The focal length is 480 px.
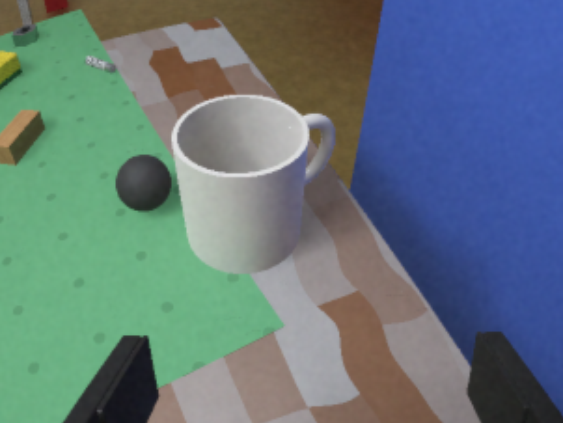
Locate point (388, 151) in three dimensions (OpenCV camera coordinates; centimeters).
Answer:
(18.0, -10.2, 78.9)

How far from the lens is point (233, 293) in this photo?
0.982 feet

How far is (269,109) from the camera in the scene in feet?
0.995

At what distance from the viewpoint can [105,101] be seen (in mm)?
448

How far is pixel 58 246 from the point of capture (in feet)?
1.053

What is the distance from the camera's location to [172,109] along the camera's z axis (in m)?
0.438

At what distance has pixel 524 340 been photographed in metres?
0.568

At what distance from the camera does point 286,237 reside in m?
0.302

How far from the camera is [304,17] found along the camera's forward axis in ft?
8.207

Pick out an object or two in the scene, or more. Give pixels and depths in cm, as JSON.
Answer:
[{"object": "block", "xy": [17, 136], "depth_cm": 37.7}, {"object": "battery", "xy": [99, 64], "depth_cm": 48.4}, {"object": "nut", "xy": [25, 36], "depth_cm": 53.7}, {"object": "mug", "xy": [245, 205], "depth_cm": 26.4}, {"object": "ball", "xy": [144, 183], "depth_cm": 31.8}]

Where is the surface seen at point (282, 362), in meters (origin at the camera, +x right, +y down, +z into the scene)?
(0.000, 0.087, 0.267)
